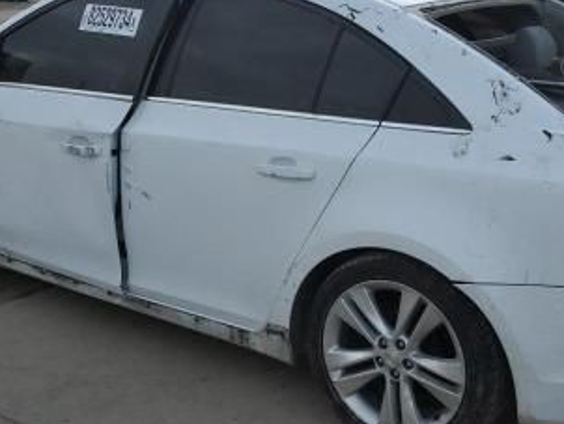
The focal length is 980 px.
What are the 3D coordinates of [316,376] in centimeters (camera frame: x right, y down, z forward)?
(12, 59, 353)

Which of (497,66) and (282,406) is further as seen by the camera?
(282,406)

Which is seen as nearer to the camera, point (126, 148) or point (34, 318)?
point (126, 148)

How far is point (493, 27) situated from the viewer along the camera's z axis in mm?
3786

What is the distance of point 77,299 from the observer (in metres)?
4.74

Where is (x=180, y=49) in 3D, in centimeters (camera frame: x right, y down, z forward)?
(-40, -64, 384)

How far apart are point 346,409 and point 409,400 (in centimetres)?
27

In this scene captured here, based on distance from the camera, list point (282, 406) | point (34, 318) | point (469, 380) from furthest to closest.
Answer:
point (34, 318)
point (282, 406)
point (469, 380)

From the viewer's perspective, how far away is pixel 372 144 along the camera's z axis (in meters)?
3.23

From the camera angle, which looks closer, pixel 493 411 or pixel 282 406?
pixel 493 411

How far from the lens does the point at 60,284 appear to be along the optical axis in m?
4.33

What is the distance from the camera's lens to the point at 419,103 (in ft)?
10.5

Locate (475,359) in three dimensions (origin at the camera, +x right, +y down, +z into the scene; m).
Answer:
(0.61, 0.46, 3.08)

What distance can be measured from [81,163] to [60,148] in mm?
133

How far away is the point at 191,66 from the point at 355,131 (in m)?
0.83

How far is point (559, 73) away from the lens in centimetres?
406

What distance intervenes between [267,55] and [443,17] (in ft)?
2.13

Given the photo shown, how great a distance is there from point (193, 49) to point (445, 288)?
1.42 meters

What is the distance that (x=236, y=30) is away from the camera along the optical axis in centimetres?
371

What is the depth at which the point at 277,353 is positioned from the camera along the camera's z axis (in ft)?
11.9

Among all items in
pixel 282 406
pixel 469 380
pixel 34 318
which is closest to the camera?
pixel 469 380

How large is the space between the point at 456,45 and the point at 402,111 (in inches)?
11.0

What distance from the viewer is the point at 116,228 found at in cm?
395
